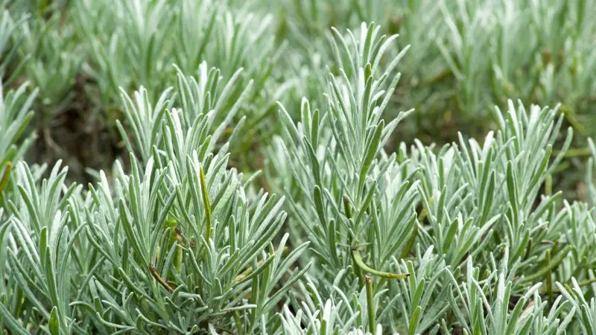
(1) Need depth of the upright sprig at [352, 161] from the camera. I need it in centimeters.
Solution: Approximately 54.6 centimeters.
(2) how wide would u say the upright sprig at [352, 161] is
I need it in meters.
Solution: Somewhere near 0.059 meters.
